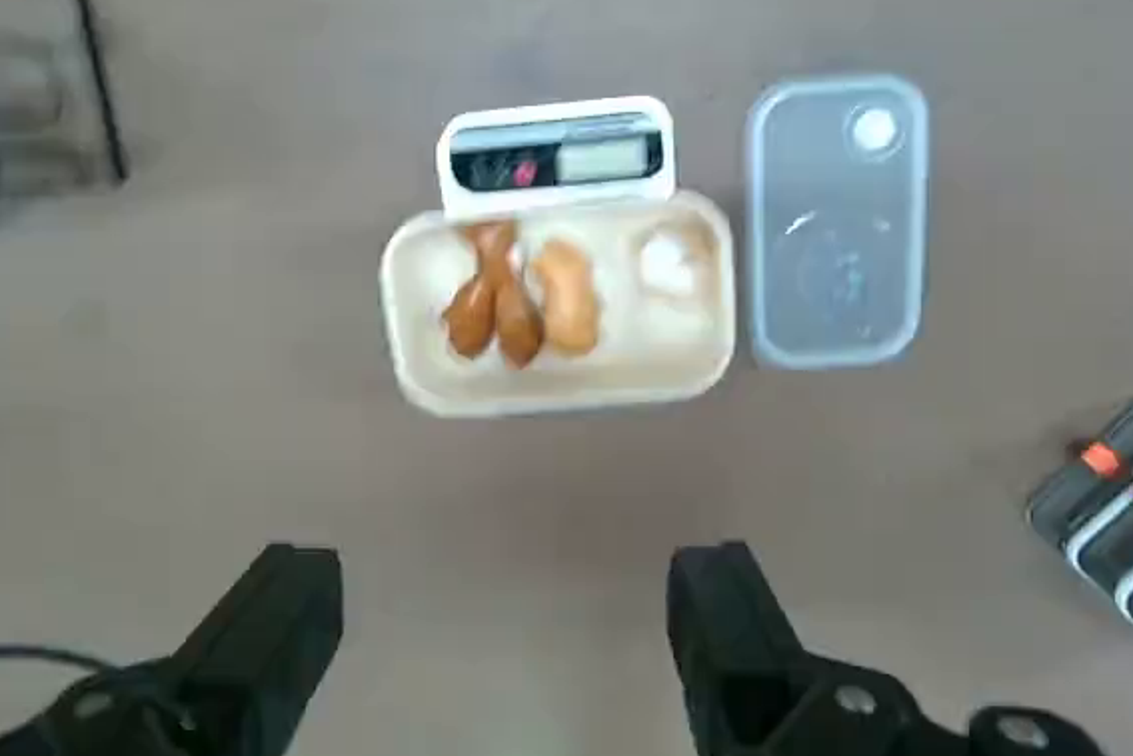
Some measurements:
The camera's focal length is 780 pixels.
For the scale, the width is 6.2 centimetres.
Judging from the image, the scale is about 15.2 centimetres long.
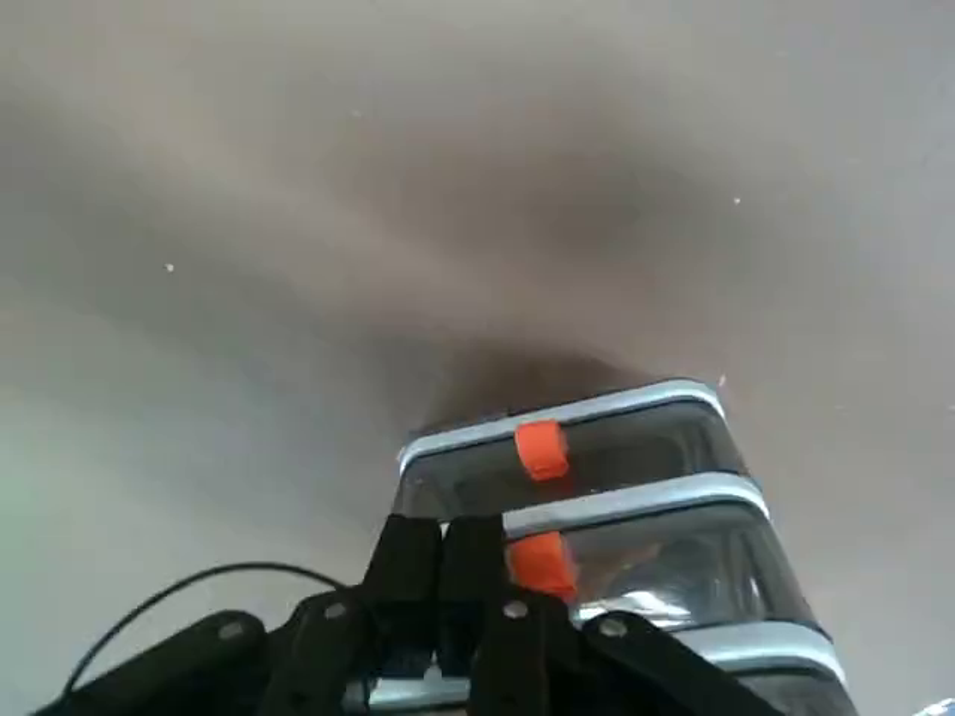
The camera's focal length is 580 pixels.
For one of the small red-orange latches, the width is 1.6 centimetres.
